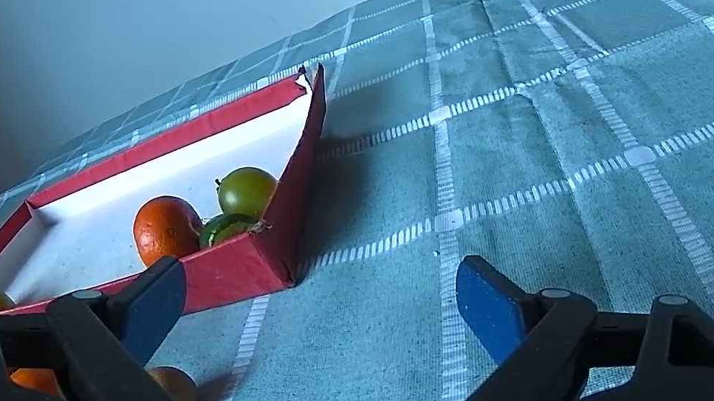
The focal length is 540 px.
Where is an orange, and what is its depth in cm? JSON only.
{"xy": [165, 229], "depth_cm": 27.2}
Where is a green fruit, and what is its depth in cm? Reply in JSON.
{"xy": [213, 236], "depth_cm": 25.6}
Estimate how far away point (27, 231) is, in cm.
46.1
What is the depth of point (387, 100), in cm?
37.9
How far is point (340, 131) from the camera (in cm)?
37.1
